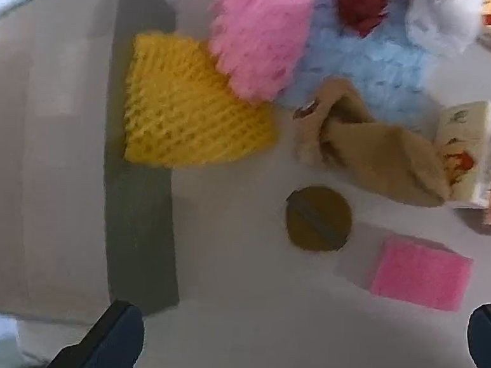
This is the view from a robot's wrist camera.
the pink foam block @ [414, 273], width
No need to be exact.
Answer: 4 centimeters
What distance is the tan cloth @ [389, 161] from the camera at? No need to be exact.
Answer: 26 centimeters
